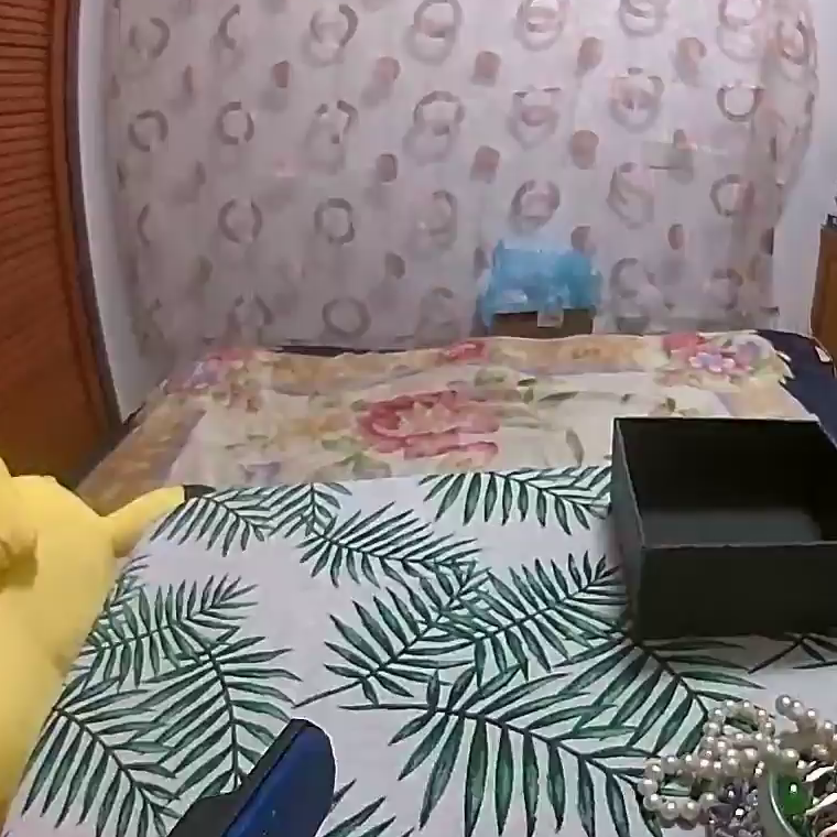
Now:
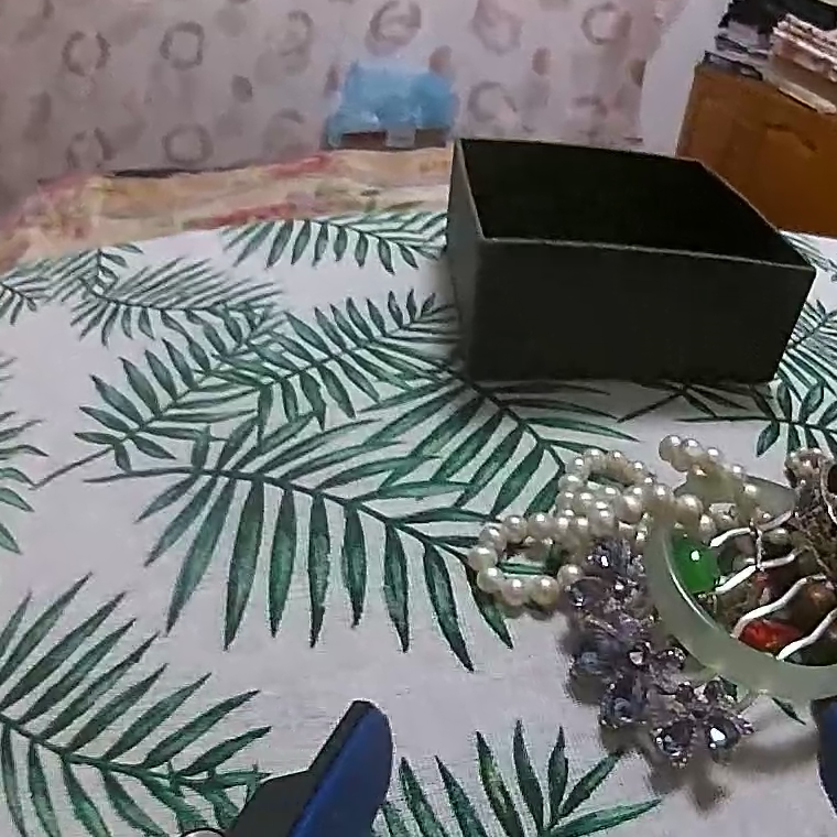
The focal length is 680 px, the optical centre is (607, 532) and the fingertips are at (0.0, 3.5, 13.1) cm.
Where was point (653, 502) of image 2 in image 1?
[765, 755]
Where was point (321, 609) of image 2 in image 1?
[533, 818]
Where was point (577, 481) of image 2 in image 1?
[716, 727]
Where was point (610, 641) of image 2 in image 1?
out of view
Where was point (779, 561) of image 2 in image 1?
out of view
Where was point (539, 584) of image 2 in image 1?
[686, 805]
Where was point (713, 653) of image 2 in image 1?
out of view
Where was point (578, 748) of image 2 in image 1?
out of view
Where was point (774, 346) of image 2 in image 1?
out of view
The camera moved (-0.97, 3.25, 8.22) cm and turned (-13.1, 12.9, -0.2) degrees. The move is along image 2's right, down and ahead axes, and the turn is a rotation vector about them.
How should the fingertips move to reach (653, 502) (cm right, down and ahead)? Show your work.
Same point in image 1: (765, 755)
Lens distortion: too large to triangulate
Depth: about 17.0 cm
Right of the camera = (x - centre x) * depth / focal length = (653 - 607) * 17.0 / 680 = 1.1 cm
Down from the camera = (y - centre y) * depth / focal length = (502 - 532) * 17.0 / 680 = -0.8 cm
From the fingertips = (right, down, depth) - fingertips = (1.1, -0.8, 17.0) - (0.0, 3.5, 13.1) = (1.1, -4.3, 3.9) cm
If I closed now, would that point be between the fingertips? no
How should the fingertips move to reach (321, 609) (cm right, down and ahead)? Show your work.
Same point in image 1: (533, 818)
Lens distortion: too large to triangulate
Depth: about 16.4 cm
Right of the camera: about -7.4 cm
Down from the camera: about 2.0 cm
From the fingertips = (right, down, depth) - fingertips = (-7.4, 2.0, 16.4) - (0.0, 3.5, 13.1) = (-7.4, -1.5, 3.3) cm
If I closed now, would that point be between the fingertips? no
